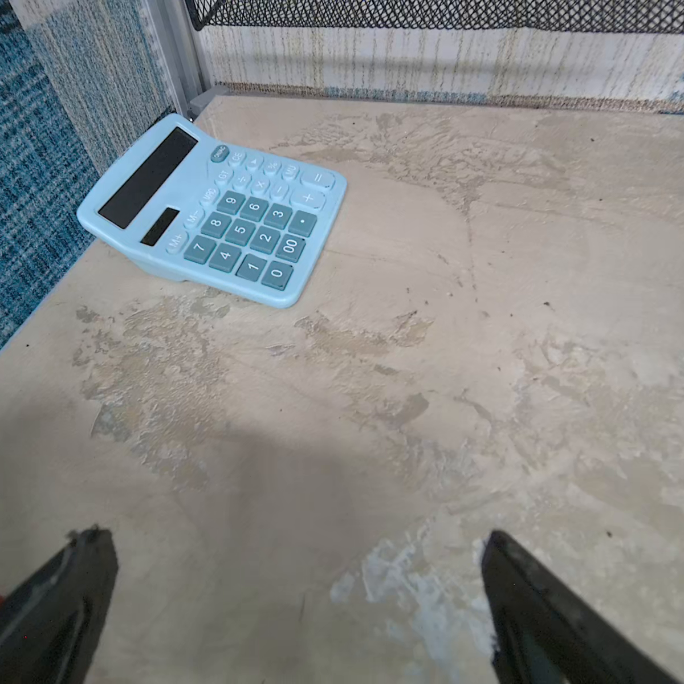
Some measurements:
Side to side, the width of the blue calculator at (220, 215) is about 15 centimetres.
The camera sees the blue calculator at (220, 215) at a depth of 25 centimetres.
